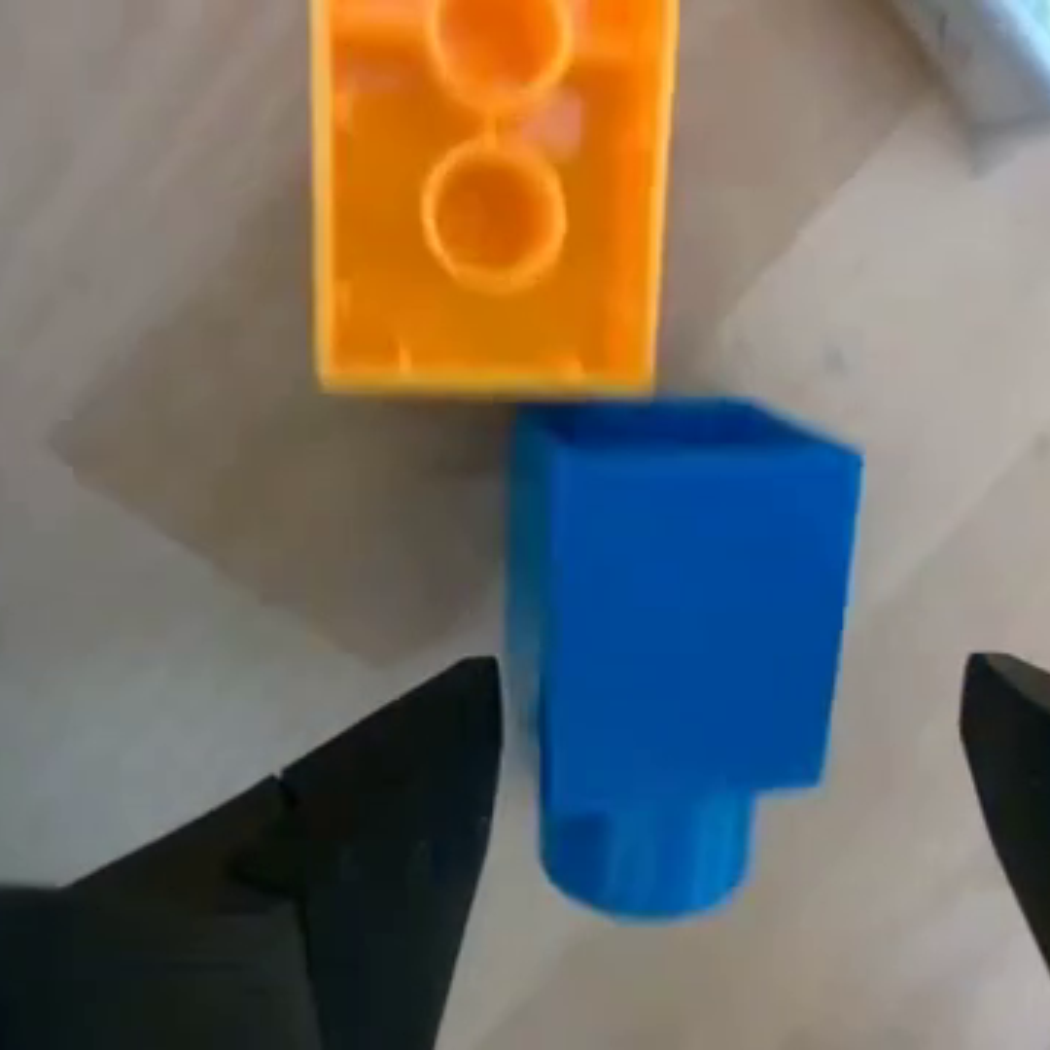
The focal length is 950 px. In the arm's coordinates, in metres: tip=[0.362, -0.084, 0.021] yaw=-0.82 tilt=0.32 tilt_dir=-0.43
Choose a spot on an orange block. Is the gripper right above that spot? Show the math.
Orange block: at (488, 191)
Where the gripper would land: (728, 691)
Offset right in the image ≈ -0.027 m
Offset up in the image ≈ 0.053 m
Image right, in the arm's axes = (cos(yaw), sin(yaw)) = (cos(-0.82), sin(-0.82)) = (0.682, -0.731)
Image up, in the arm's axes = (-sin(yaw), cos(yaw)) = (0.731, 0.682)
Move = offset right × image right + offset up × image up = -0.027 × (0.682, -0.731) + 0.053 × (0.731, 0.682) = (0.020, 0.056) m
Goal = tip + move = (0.362, -0.084) + (0.020, 0.056) = (0.382, -0.028) m
Length of the move = √(0.020² + 0.056²) = 0.059 m
Lined up (within 0.02 m)? 0.059 ≥ 0.02, so no
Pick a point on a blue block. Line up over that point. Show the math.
Blue block: at (678, 631)
Where the gripper would land: (728, 691)
Offset right in the image ≈ -0.011 m
Offset up in the image ≈ 0.012 m
Image right, in the arm's axes = (cos(yaw), sin(yaw)) = (cos(-0.82), sin(-0.82)) = (0.682, -0.731)
Image up, in the arm's axes = (-sin(yaw), cos(yaw)) = (0.731, 0.682)
Move = offset right × image right + offset up × image up = -0.011 × (0.682, -0.731) + 0.012 × (0.731, 0.682) = (0.001, 0.016) m
Goal = tip + move = (0.362, -0.084) + (0.001, 0.016) = (0.363, -0.068) m
Length of the move = √(0.001² + 0.016²) = 0.016 m
Lined up already (within 0.02 m)? 0.016 < 0.02, so yes
